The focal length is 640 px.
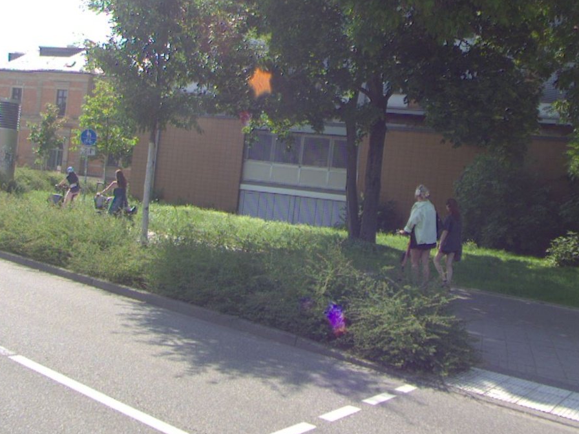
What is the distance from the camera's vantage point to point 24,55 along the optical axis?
66734 mm

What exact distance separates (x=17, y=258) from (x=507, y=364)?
8386 millimetres

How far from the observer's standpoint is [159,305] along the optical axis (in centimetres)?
876

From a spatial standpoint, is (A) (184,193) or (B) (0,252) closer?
(B) (0,252)

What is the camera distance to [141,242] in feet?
34.7

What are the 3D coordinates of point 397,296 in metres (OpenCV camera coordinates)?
(1.26, 0.89, 7.46)

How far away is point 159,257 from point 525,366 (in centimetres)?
532

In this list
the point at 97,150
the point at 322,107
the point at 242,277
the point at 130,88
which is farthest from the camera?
the point at 97,150

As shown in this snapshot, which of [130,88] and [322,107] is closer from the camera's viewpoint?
[130,88]

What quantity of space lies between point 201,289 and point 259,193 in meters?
22.5

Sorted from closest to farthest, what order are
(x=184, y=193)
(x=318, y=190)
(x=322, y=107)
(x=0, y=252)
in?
1. (x=0, y=252)
2. (x=322, y=107)
3. (x=318, y=190)
4. (x=184, y=193)

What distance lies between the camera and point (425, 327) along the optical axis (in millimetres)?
6806

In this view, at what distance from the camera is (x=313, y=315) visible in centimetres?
723

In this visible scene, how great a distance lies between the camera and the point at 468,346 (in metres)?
7.43

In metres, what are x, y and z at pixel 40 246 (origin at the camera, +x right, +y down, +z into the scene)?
(-4.29, 0.49, 10.88)

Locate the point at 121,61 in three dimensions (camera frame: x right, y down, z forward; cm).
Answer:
(-258, -230, 972)

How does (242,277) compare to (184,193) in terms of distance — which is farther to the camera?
(184,193)

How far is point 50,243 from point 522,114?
885 cm

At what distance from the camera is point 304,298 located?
24.7 ft

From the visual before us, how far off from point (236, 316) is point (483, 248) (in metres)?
15.6

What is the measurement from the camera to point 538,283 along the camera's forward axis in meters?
13.7

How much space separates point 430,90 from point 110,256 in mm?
6870

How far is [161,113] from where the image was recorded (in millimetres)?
9522
